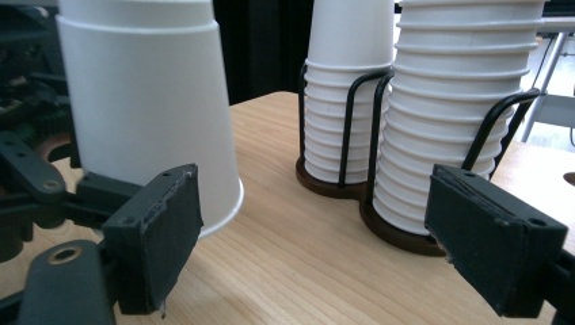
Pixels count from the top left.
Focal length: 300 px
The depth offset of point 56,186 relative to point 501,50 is -5.6 centimeters.
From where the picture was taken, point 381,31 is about 25.4 centimeters away.
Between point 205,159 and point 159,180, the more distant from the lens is point 205,159.
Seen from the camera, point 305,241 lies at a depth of 25.8 centimeters.
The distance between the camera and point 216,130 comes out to 14.6 centimeters.
